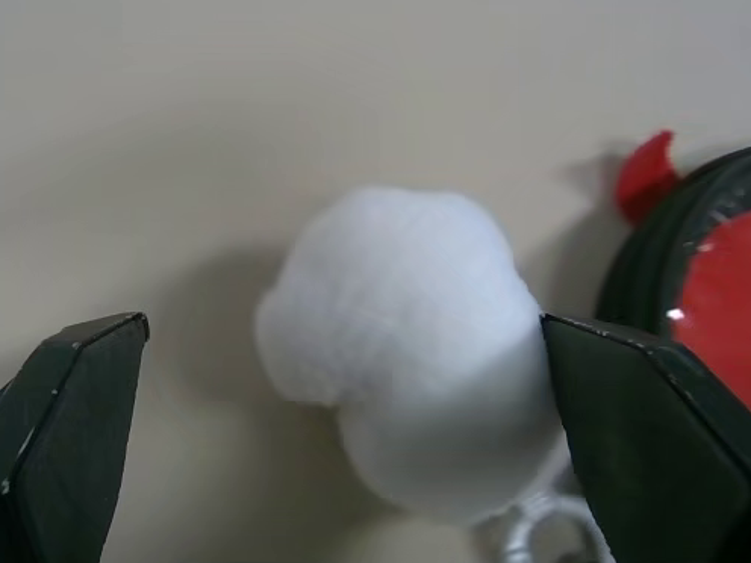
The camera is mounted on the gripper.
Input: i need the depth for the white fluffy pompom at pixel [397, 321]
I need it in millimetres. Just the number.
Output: 92
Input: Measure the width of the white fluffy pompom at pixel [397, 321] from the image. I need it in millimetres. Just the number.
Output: 55
